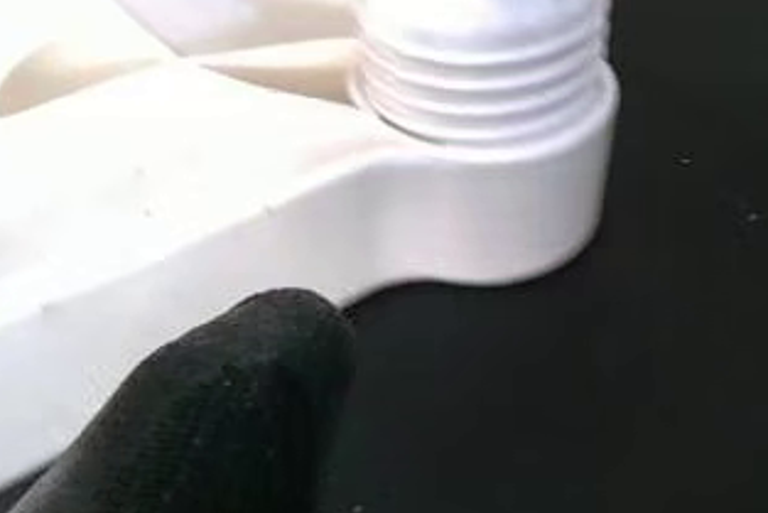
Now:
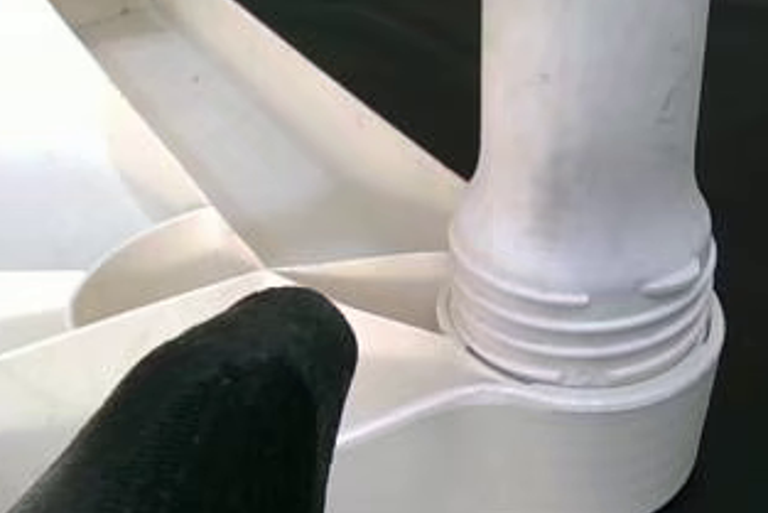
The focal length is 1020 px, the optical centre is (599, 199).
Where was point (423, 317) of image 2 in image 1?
[335, 94]
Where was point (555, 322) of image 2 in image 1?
[465, 83]
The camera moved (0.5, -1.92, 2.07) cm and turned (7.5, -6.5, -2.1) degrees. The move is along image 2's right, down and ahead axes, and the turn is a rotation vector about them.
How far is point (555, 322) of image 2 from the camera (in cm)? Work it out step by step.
In image 1: (465, 83)
Lens distortion: small
Without the rotation = (465, 83) rotated by (-7.5, 6.5, 2.1) degrees = (584, 215)
Parallax in y = 215 − 322 = -107 px
Pixels from centre = 215 − 199 = 16 px
Depth = (focal length × move down − pixels from centre × move ahead) ÷ parallax = (1020 × (-1.92) − 16 × 2.07) ÷ (-107) = (-1958.4 − 33.12) ÷ (-107) = -1991.52 ÷ (-107) = 18.6 cm
